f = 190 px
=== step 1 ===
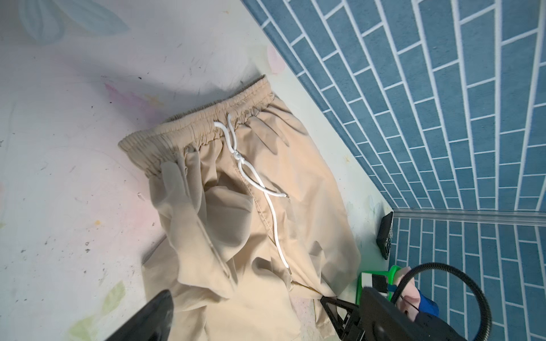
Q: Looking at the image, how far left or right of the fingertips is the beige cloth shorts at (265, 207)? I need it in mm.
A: right 3 millimeters
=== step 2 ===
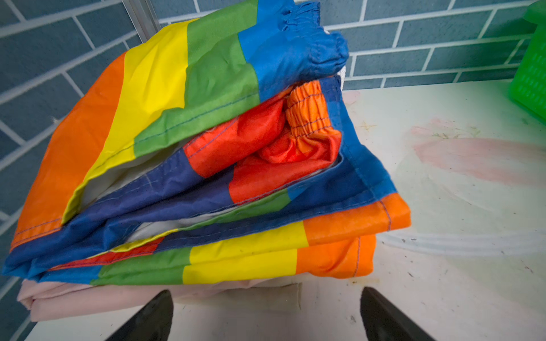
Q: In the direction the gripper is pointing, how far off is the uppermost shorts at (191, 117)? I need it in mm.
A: around 33 millimeters
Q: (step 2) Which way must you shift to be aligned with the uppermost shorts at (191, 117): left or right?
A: left
